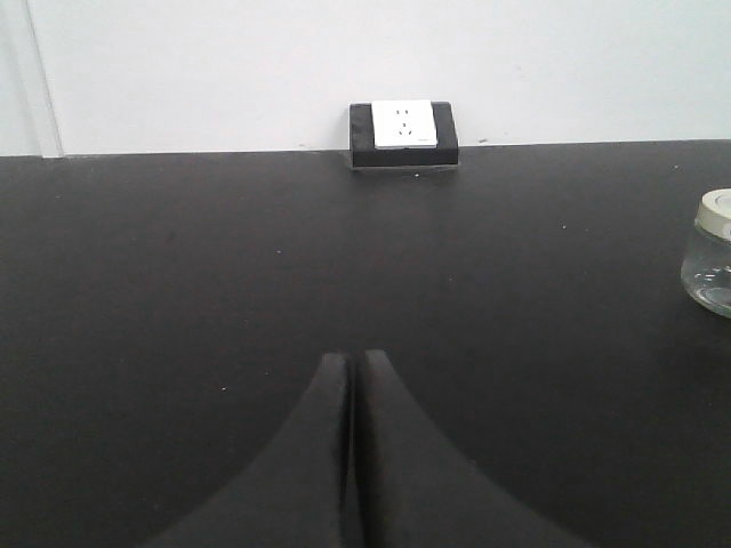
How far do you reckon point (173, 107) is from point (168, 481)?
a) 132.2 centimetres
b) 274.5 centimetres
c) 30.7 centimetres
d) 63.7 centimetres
d
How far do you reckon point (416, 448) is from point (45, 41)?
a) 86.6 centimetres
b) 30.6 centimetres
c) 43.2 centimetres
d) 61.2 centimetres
a
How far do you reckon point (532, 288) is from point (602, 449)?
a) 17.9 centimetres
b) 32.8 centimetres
a
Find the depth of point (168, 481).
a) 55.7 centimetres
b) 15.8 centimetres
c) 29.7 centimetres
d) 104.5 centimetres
c
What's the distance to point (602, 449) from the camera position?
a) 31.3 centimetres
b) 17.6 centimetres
a
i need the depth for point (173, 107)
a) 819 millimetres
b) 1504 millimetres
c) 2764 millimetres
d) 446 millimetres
a
